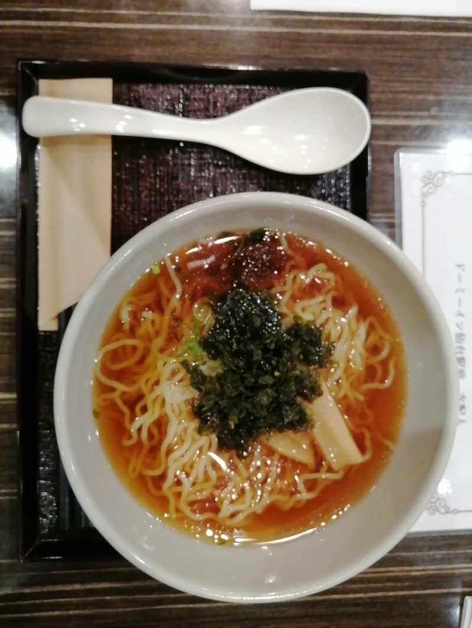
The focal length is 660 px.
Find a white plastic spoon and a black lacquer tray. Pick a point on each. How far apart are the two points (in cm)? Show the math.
White plastic spoon: at (239, 132), depth ≈ 33.7 cm
Black lacquer tray: at (138, 208), depth ≈ 33.7 cm
Difference across the image ≈ 6.5 cm
Depth difference = 33.7 - 33.7 = 0.0 cm
Distance = √(difference across the image² + depth difference²) = √(6.5² + 0.0²) = 6.5 cm
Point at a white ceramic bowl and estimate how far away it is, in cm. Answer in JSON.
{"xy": [340, 534], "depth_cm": 32.0}
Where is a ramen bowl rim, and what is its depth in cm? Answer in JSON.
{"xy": [177, 224], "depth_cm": 29.1}
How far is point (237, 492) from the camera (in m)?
0.34
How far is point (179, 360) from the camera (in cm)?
32.7
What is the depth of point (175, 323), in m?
0.33
